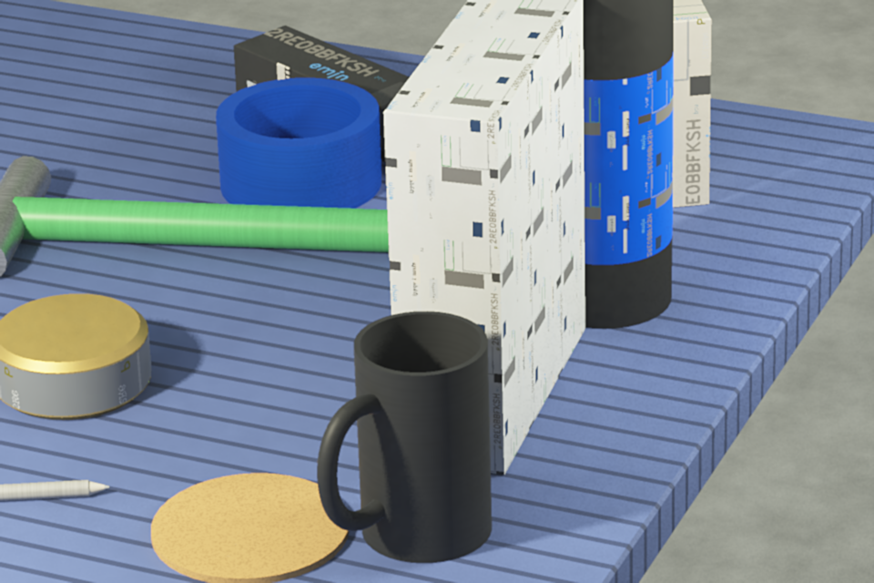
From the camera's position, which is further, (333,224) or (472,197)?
(333,224)

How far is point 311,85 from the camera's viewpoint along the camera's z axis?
2.021m

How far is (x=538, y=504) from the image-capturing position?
167.9 centimetres

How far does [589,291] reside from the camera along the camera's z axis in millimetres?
1829

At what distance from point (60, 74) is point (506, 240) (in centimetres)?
59.3

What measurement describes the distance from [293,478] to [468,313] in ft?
0.416

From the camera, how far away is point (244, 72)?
6.916ft

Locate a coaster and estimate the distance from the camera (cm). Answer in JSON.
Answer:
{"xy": [246, 529], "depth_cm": 165.7}

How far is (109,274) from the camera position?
1.913 m

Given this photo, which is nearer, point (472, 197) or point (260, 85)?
point (472, 197)

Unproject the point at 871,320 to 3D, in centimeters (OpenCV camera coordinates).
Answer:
(43.1, 2.8, 330.4)

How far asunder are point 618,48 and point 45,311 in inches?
13.36

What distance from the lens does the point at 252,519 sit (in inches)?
65.57

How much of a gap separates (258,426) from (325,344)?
0.307 feet

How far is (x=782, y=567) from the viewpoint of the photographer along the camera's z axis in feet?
9.553

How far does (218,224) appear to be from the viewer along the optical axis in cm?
192.3

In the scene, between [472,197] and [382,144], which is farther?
[382,144]

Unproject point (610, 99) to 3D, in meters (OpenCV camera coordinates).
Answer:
(0.092, -0.102, 1.774)

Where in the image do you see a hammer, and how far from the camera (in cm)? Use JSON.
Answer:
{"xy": [174, 220], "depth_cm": 192.7}
